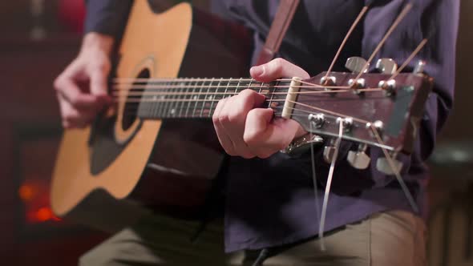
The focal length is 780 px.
Pick the nearer of the fretboard and the guitar headstock.
The guitar headstock
Before I pick it up, is the guitar headstock wider than 180 mm? Write 1 for yes and 0 for no.
0
Does the width of the fretboard exceed 40 mm? Write 1 for yes and 0 for no.
1
Not the pixel distance, the real one: how far is the fretboard at (196, 95) from the guitar headstock at (364, 107)?
Approximately 336 mm
